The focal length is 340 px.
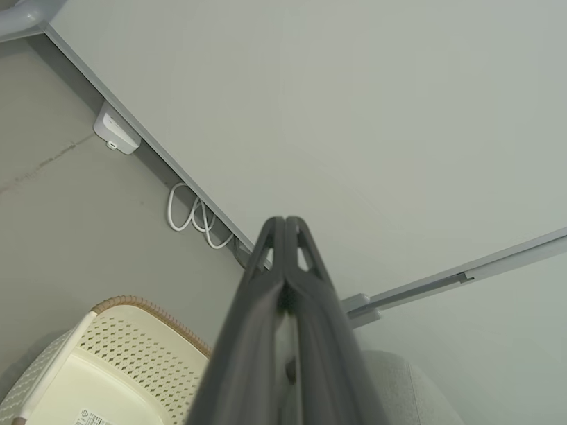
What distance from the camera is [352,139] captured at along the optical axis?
66.1 cm

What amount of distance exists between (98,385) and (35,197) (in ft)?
0.991

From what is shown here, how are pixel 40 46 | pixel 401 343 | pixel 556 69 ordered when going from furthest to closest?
pixel 401 343 > pixel 40 46 > pixel 556 69

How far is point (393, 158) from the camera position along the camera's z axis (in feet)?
2.221

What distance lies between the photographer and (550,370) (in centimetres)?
103.2

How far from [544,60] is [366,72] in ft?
0.976

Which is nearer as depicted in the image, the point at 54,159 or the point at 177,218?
the point at 54,159

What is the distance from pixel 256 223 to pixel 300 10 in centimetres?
45.7

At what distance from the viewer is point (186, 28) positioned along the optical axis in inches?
22.62

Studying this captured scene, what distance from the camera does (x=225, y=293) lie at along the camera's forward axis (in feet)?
2.668

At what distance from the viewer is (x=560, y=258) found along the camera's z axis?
30.63 inches

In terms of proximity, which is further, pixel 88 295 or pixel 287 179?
pixel 287 179

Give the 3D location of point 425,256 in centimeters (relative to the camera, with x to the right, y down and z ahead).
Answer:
(34.7, 10.7, 82.1)

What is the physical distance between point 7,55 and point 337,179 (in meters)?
0.655

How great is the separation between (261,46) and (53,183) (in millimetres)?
421

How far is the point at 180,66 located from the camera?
61.5 cm

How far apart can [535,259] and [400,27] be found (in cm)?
64.0

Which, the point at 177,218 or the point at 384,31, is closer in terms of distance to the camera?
the point at 384,31

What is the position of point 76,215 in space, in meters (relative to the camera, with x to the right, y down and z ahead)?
(-0.353, 0.006, 0.582)

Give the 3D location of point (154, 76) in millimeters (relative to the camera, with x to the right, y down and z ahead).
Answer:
(-242, -256, 632)

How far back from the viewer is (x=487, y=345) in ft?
3.268

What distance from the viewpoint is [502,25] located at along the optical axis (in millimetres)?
516

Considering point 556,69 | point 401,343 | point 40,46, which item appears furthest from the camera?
point 401,343
